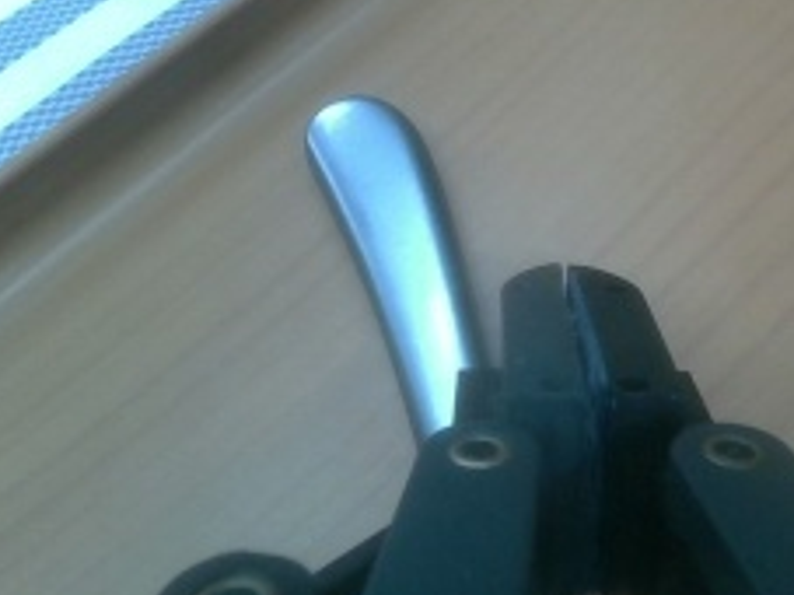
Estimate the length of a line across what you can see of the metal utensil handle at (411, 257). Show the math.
Real span ~ 1.5 cm
Edges: (366, 275), (454, 241)
Span in the image = sqrt((454 - 366)**2 + (275 - 241)**2) = 94 px
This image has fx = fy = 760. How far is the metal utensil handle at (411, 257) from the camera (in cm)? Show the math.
Depth = focal length * real span / span in the image = 760 * 1.5 / 94 = 12.1 cm
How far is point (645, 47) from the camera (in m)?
0.137
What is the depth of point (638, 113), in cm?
13.2
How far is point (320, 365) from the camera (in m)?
0.117
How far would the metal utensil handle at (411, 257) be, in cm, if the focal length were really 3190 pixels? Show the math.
Depth = focal length * real span / span in the image = 3190 * 1.5 / 94 = 50.9 cm
